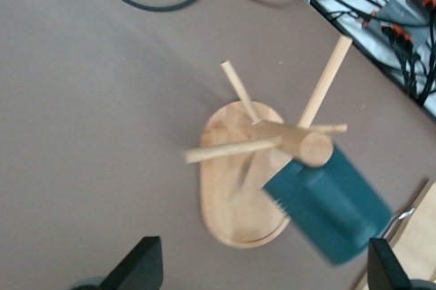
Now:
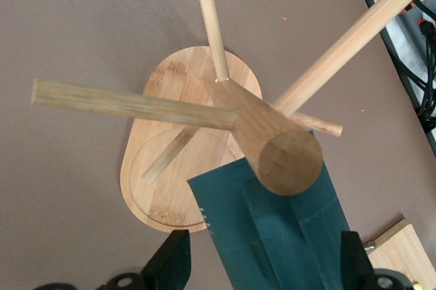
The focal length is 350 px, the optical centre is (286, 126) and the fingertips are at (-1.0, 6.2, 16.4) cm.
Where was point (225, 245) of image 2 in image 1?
[300, 214]
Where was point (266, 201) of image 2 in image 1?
[312, 177]
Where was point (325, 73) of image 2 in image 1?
[323, 90]
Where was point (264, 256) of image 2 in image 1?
[323, 211]
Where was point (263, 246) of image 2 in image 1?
[320, 205]
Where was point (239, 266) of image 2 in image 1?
[311, 224]
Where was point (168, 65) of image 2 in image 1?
[212, 125]
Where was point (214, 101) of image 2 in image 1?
[258, 136]
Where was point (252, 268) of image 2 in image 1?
[318, 222]
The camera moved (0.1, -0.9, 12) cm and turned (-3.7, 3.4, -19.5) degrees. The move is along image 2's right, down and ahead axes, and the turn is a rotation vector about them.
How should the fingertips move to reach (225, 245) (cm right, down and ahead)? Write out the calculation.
Match in image 1: (300, 214)
Lens distortion: small
Without the rotation = (300, 214) rotated by (3.7, -3.4, 19.5) degrees = (254, 187)
Disparity in y = 187 - 245 = -58 px
Pixels from centre = 187 - 126 = 61 px
Depth = (focal length * move down - pixels from centre * move ahead) / disparity = (350 * (-0.9) - 61 * 12) / (-58) = (-315 - 732) / (-58) = -1047 / (-58) = 18.1 cm
Right of the camera = (x - centre x) * depth / focal length = (225 - 286) * 18.1 / 350 = -3.2 cm
Down from the camera = (y - centre y) * depth / focal length = (245 - 126) * 18.1 / 350 = 6.2 cm
Offset = (right, down, depth) - fingertips = (-3.2, 6.2, 18.1) - (-1.0, 6.2, 16.4) = (-2.2, 0.0, 1.7) cm
Would closing now pinch that exact spot? no
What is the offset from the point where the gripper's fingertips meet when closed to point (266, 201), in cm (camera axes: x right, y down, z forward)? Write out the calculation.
Match in image 1: (312, 177)
Lens distortion: small
Without the rotation = (312, 177) rotated by (3.7, -3.4, 19.5) degrees = (277, 157)
Disparity in y = 157 - 201 = -44 px
Pixels from centre = 157 - 126 = 31 px
Depth = (focal length * move down - pixels from centre * move ahead) / disparity = (350 * (-0.9) - 31 * 12) / (-44) = (-315 - 372) / (-44) = -687 / (-44) = 15.6 cm
Right of the camera = (x - centre x) * depth / focal length = (266 - 286) * 15.6 / 350 = -0.9 cm
Down from the camera = (y - centre y) * depth / focal length = (201 - 126) * 15.6 / 350 = 3.3 cm
Offset = (right, down, depth) - fingertips = (-0.9, 3.3, 15.6) - (-1.0, 6.2, 16.4) = (0.1, -2.9, -0.8) cm
Would closing now pinch that exact spot? no
